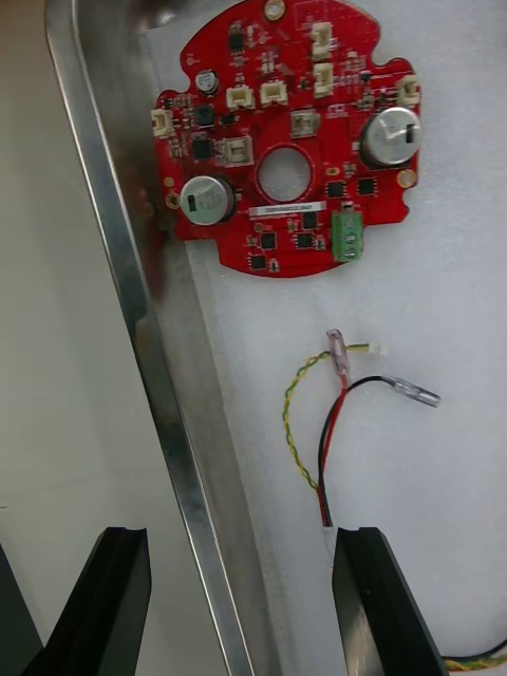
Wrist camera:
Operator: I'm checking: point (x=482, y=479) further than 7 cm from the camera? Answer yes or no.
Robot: Yes
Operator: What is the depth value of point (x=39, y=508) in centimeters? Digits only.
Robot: 20.8
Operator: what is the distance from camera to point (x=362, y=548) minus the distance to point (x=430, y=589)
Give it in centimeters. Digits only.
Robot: -8.6
